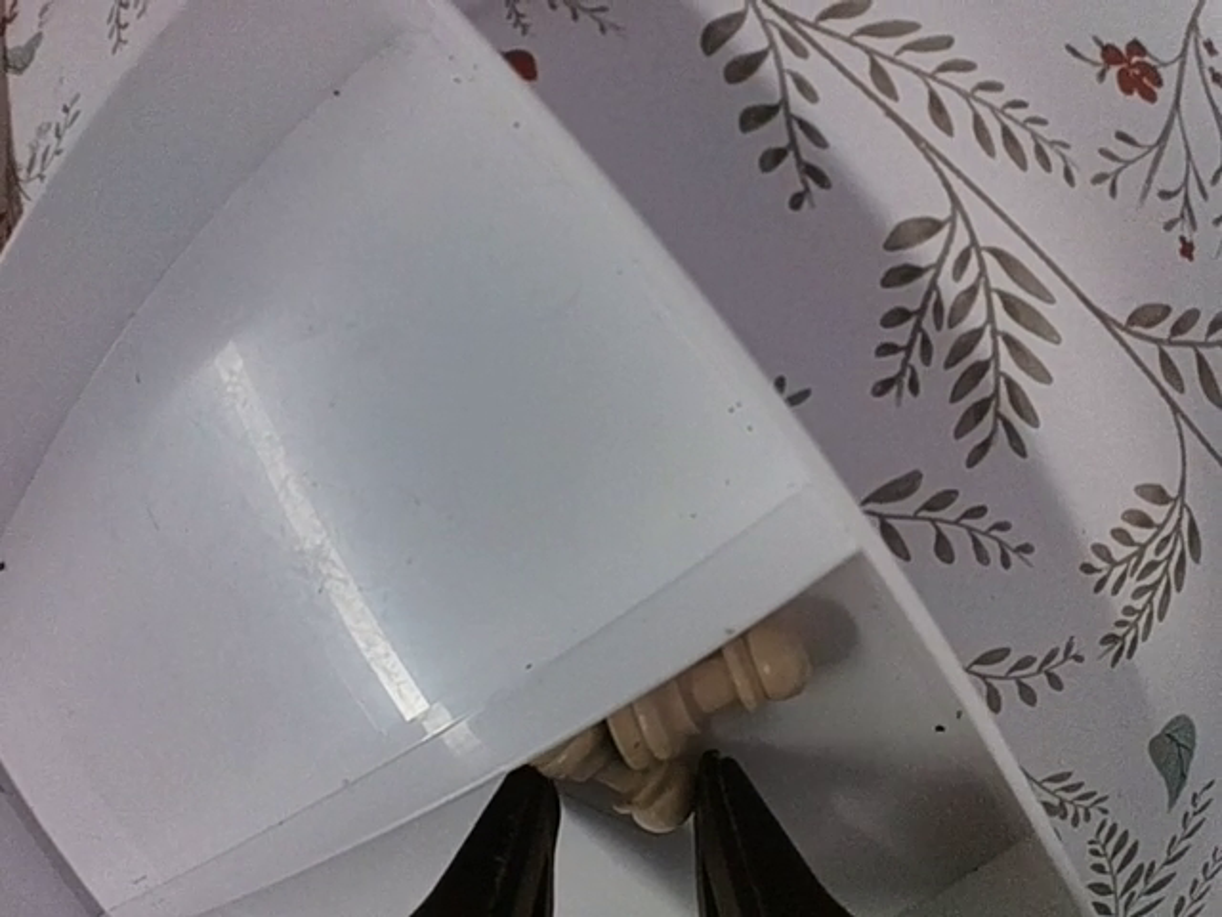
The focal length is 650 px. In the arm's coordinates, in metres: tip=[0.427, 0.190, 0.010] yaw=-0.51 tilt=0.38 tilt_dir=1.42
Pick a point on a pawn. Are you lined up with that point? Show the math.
Pawn: pixel (760, 667)
Where the gripper would land: (622, 788)
Gap right in the picture ≈ 0.020 m
Gap up in the picture ≈ 0.022 m
Picture right, in the arm's axes = (cos(yaw), sin(yaw)) = (cos(-0.51), sin(-0.51)) = (0.873, -0.488)
Picture up, in the arm's axes = (-sin(yaw), cos(yaw)) = (0.488, 0.873)
Move = gap right · picture right + gap up · picture up = 0.020 · (0.873, -0.488) + 0.022 · (0.488, 0.873) = (0.028, 0.009) m
New position = tip + move = (0.427, 0.190) + (0.028, 0.009) = (0.455, 0.199) m
Distance to move = √(0.028² + 0.009²) = 0.029 m
Lined up (within 0.02 m)? 0.029 ≥ 0.02, so no
